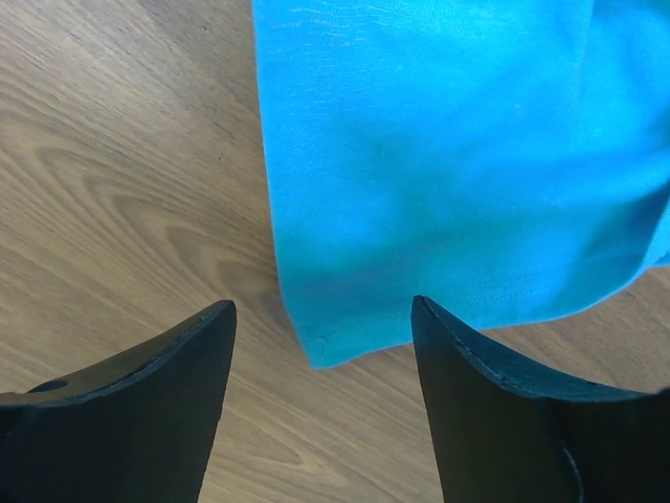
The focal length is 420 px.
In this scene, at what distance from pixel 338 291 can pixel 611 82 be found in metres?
0.111

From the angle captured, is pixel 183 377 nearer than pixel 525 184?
Yes

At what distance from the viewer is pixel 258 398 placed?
190 mm

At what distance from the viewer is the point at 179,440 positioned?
0.096m

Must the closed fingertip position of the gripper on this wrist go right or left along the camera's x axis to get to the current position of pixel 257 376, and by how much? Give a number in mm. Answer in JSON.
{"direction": "left", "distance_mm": 30}

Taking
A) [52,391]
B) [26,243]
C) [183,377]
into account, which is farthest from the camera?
[26,243]

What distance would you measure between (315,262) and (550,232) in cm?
8.4

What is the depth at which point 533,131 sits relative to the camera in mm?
129

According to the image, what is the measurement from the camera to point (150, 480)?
0.267ft

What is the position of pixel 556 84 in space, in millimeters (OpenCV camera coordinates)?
(66, -51, 123)

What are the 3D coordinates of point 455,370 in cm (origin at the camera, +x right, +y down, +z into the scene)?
(2.7, 2.7, 9.5)

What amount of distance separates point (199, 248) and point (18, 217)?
2.59 inches

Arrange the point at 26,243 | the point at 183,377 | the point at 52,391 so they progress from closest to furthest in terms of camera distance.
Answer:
the point at 52,391 < the point at 183,377 < the point at 26,243

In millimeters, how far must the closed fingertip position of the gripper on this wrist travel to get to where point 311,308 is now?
15

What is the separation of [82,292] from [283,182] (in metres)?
0.096

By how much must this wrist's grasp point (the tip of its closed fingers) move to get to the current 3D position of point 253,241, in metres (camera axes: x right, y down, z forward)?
(-0.025, -0.024, 0.002)

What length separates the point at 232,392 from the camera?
18.8 cm

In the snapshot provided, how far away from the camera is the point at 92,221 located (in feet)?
0.488

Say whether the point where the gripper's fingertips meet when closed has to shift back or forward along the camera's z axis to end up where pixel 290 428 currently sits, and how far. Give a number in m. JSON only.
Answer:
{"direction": "forward", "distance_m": 0.050}

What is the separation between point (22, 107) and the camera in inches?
5.12

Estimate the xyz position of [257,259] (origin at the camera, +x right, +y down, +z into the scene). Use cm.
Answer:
(-3.0, 0.2, 15.5)

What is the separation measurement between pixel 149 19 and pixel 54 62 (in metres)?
0.033

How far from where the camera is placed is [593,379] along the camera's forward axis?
18.0 cm

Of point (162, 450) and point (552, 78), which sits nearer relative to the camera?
point (162, 450)

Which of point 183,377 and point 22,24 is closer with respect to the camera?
point 183,377

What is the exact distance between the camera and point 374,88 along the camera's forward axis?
0.124m

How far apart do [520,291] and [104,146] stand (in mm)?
156
